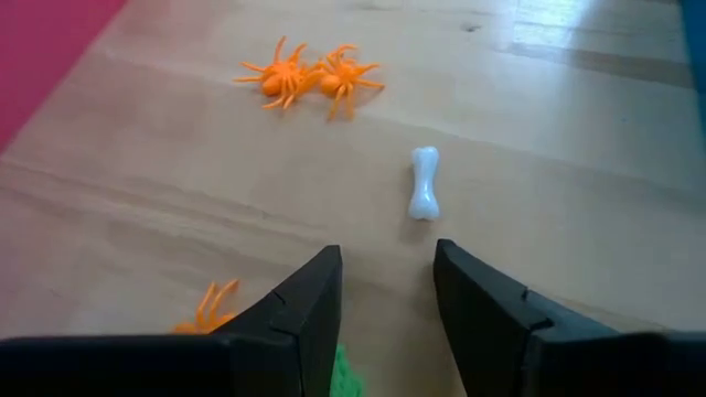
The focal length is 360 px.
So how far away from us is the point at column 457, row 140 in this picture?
The point at column 457, row 140 sits about 11.9 centimeters away.

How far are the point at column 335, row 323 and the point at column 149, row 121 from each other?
Best guess: 9.8 centimeters.

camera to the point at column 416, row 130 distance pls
12.1 centimeters or so.

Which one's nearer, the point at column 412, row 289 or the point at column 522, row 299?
The point at column 522, row 299, it seems.

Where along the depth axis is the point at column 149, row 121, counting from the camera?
It's roughly 12.7 centimeters from the lens.

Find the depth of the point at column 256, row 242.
The depth is 10.8 centimeters.

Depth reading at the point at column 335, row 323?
Roughly 9.0 centimeters.

